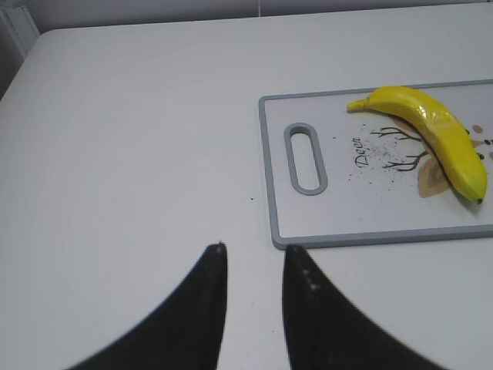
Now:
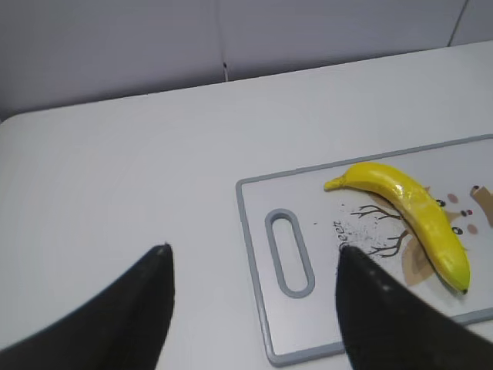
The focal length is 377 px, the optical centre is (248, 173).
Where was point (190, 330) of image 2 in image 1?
[201, 212]
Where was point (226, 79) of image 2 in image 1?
[259, 14]
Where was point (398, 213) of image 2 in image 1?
[419, 136]
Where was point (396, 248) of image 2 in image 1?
[413, 165]
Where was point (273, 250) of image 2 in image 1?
[290, 155]
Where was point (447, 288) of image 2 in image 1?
[461, 201]
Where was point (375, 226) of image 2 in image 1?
[394, 145]
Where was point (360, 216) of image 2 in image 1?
[380, 135]
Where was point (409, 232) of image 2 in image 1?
[428, 152]
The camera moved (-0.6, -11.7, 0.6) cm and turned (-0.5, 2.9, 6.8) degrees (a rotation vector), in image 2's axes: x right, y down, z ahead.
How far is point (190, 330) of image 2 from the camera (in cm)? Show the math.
Same point in image 1: (201, 212)
Lens distortion: small
Corrected for the turn = (201, 212) rotated by (0.5, -2.9, -6.8) degrees = (186, 215)
Shift in y = 215 - 330 = -115 px
Pixels from centre = 215 - 173 = 42 px
Depth = (focal length * move down - pixels from centre * move ahead) / shift = (377 * (-11.7) - 42 * 0.6) / (-115) = (-4410.9 - 25.2) / (-115) = -4436.1 / (-115) = 38.6 cm
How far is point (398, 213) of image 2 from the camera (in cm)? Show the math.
Same point in image 1: (419, 136)
Lens distortion: small
Corrected for the turn = (419, 136) rotated by (0.5, -2.9, -6.8) degrees = (391, 115)
Shift in y = 115 - 213 = -98 px
Pixels from centre = 115 - 173 = -58 px
Depth = (focal length * move down - pixels from centre * move ahead) / shift = (377 * (-11.7) - (-58) * 0.6) / (-98) = (-4410.9 - (-34.8)) / (-98) = -4376.1 / (-98) = 44.7 cm
